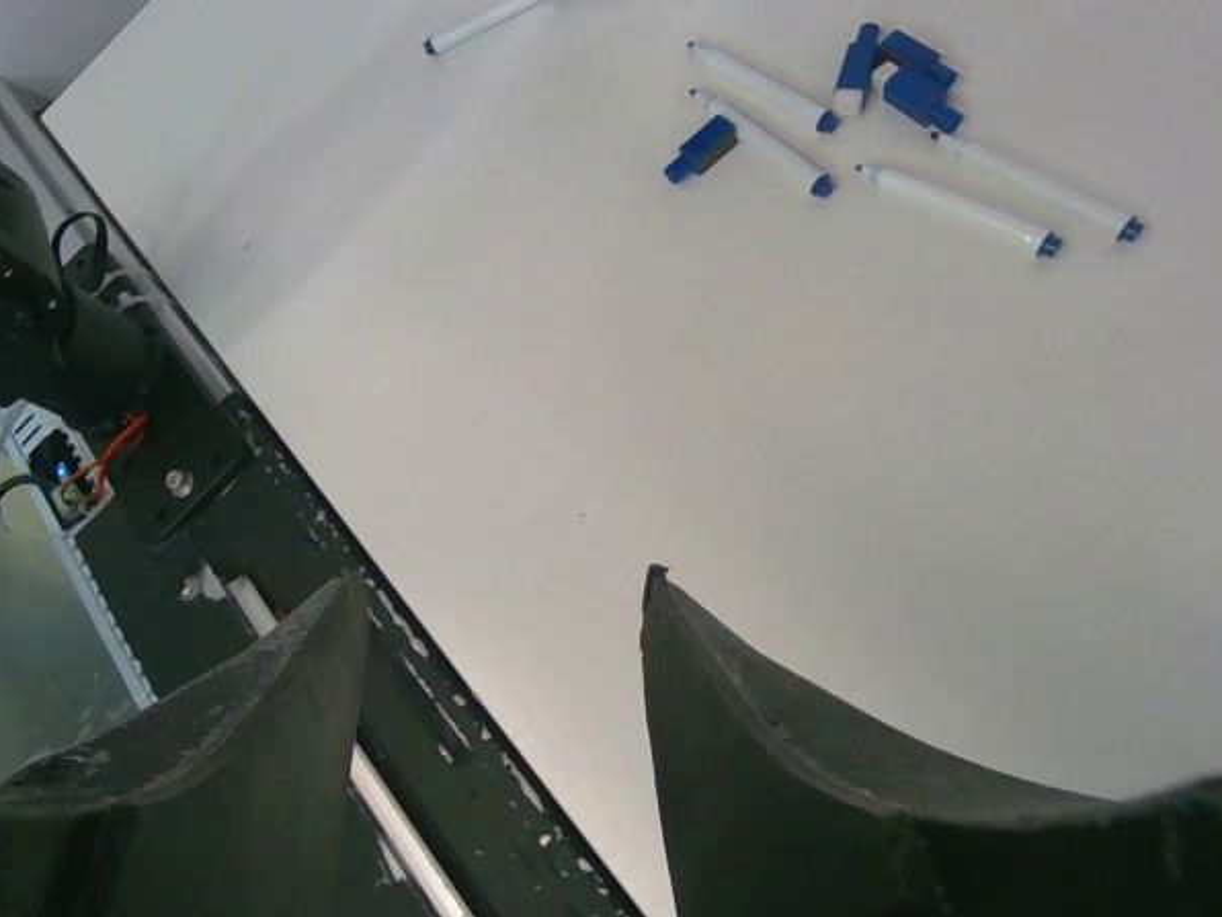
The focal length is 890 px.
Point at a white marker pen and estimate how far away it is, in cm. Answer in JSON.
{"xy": [892, 183], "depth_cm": 35.8}
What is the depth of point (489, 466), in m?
0.394
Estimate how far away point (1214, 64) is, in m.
0.331
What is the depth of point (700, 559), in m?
0.348
